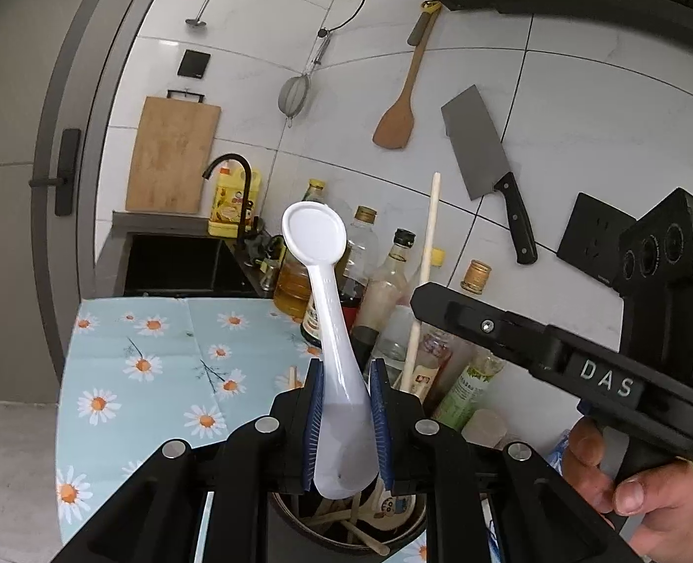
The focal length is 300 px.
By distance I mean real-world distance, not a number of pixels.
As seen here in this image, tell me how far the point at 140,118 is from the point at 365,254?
2.618 ft

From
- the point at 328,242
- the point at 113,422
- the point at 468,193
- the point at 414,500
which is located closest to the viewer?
the point at 328,242

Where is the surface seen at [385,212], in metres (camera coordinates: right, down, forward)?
(0.073, -0.130, 0.563)

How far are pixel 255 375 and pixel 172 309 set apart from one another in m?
0.221

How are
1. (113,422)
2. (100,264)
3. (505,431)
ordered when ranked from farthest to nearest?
(100,264)
(505,431)
(113,422)

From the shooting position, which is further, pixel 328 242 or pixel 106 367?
pixel 106 367

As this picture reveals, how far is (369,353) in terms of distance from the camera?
1.631 ft

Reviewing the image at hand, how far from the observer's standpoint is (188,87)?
27.86 inches

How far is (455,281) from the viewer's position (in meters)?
0.438

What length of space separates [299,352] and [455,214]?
345 mm

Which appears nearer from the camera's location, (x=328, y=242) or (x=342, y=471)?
(x=342, y=471)

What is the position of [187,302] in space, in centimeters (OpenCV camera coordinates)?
(-31.0, 4.0, 53.7)

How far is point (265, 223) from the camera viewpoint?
101.3 cm

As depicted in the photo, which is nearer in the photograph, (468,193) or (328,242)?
(328,242)

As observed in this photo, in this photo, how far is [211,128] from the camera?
0.811 m

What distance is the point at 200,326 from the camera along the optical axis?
19.18 inches

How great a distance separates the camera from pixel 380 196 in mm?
572

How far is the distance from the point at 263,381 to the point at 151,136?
80.4cm

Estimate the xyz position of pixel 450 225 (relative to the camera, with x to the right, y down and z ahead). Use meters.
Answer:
(0.161, -0.087, 0.449)

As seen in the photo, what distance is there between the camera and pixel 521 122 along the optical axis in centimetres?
34.1

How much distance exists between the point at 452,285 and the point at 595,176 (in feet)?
0.876

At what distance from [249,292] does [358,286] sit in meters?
0.309

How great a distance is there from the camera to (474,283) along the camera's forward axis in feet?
1.198
